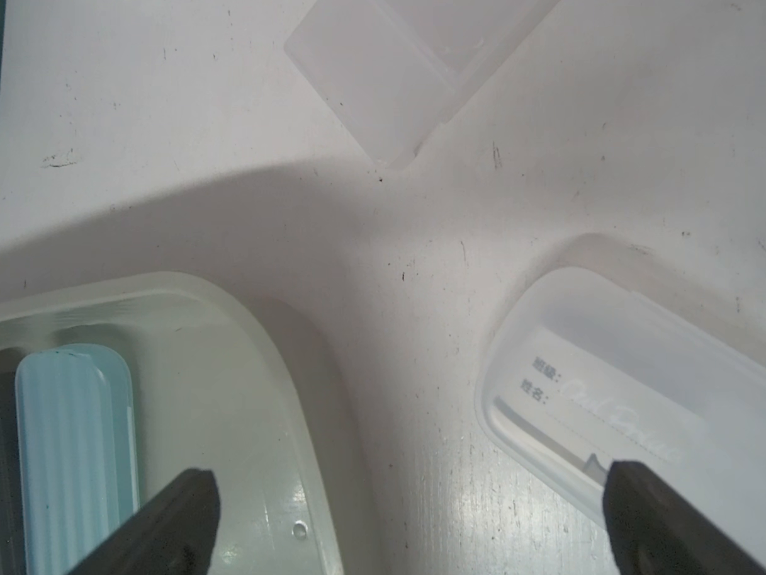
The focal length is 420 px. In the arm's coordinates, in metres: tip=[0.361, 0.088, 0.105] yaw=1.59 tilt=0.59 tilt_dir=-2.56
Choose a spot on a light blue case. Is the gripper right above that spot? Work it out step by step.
Light blue case: pixel (73, 381)
Spot straight below the gripper: (450, 363)
Gap right in the picture ≈ -0.208 m
Gap up in the picture ≈ -0.025 m
Picture right, in the arm's axes = (cos(yaw), sin(yaw)) = (cos(1.59), sin(1.59)) = (-0.019, 1.000)
Picture up, in the arm's axes = (-sin(yaw), cos(yaw)) = (-1.000, -0.019)
Move = gap right × picture right + gap up × picture up = -0.208 × (-0.019, 1.000) + (-0.025) × (-1.000, -0.019) = (0.029, -0.208) m
Target = tip + move = (0.361, 0.088) + (0.029, -0.208) = (0.390, -0.120) m
Length of the move = √(0.029² + (-0.208)²) = 0.210 m
Lined up (within 0.02 m)? 0.210 ≥ 0.02, so no
